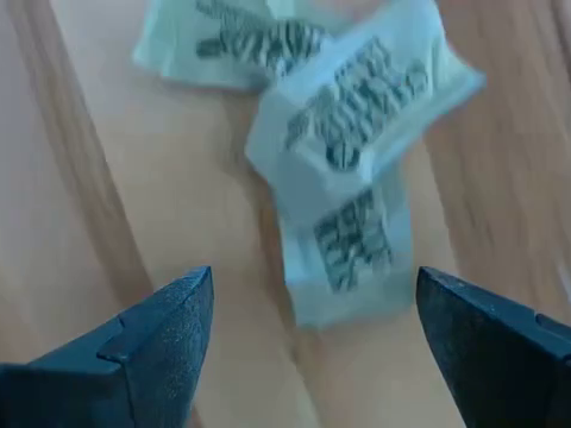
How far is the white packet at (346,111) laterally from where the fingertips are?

0.6 cm to the right

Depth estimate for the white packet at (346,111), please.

9.7 cm

